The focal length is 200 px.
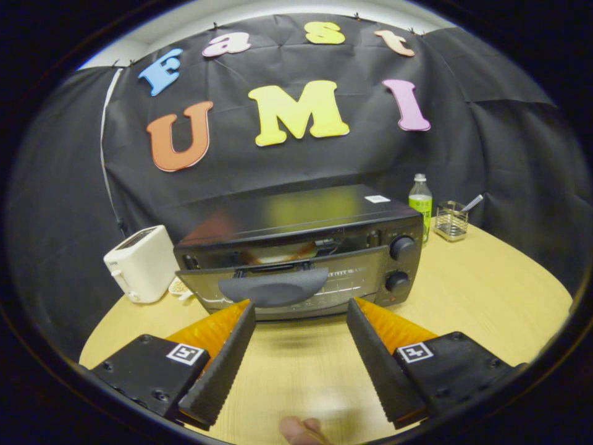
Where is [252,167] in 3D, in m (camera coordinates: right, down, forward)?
(-0.173, -0.252, 0.766)

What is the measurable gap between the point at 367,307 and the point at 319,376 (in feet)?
0.536

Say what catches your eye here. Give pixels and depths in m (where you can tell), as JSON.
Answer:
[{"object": "round wooden table", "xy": [475, 290]}, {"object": "green bottle", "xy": [421, 203], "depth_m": 0.437}, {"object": "wire holder", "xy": [451, 221]}, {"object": "curved handle", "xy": [273, 287]}, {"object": "white toaster", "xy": [141, 262], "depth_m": 0.374}, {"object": "food", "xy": [278, 253]}]

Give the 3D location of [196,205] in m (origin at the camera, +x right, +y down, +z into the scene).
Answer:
(-0.427, -0.087, 0.794)

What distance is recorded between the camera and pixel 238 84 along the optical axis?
0.680 m

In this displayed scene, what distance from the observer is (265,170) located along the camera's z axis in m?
0.770

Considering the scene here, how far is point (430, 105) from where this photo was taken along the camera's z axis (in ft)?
2.197

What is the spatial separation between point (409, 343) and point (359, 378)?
17.4 centimetres

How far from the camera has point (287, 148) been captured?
752 millimetres

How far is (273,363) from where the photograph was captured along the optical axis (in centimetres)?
21.4

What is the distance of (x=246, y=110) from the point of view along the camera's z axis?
0.712 meters

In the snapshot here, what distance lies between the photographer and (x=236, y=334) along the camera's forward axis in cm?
10.2

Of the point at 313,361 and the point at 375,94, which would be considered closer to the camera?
the point at 313,361

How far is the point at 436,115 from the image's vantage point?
68.1 cm

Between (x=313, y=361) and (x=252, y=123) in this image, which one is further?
(x=252, y=123)

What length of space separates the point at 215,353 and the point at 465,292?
402 mm
